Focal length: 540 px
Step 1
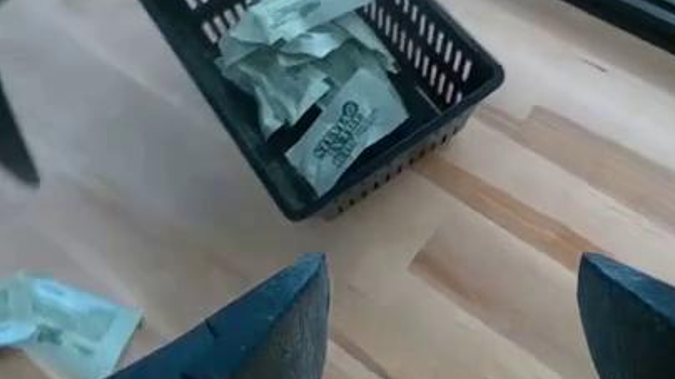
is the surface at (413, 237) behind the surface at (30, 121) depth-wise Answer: no
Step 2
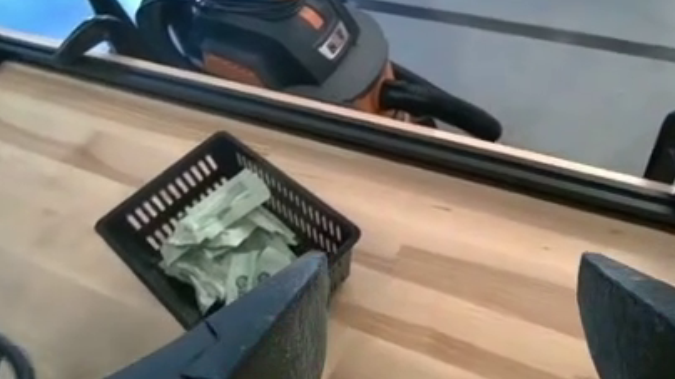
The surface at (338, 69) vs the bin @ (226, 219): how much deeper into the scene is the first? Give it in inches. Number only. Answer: 30.1
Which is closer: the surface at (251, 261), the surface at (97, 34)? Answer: surface at (251, 261)
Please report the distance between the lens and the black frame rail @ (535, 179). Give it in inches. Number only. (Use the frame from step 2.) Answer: 15.1
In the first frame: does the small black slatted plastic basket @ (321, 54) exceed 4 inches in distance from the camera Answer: yes
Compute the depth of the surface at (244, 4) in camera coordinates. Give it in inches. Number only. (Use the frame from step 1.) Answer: 12.3
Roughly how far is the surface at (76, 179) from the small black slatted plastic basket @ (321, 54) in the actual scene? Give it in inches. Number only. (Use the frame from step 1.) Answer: 5.8
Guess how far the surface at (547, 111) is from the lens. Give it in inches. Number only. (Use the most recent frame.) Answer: 63.9
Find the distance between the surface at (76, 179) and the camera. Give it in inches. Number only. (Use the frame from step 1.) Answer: 12.1
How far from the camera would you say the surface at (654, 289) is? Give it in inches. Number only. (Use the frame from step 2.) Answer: 3.2
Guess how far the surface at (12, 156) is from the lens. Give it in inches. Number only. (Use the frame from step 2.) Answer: 21.6
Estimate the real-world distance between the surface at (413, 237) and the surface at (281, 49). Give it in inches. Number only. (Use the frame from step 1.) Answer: 4.7
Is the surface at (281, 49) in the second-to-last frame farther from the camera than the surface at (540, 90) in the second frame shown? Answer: no
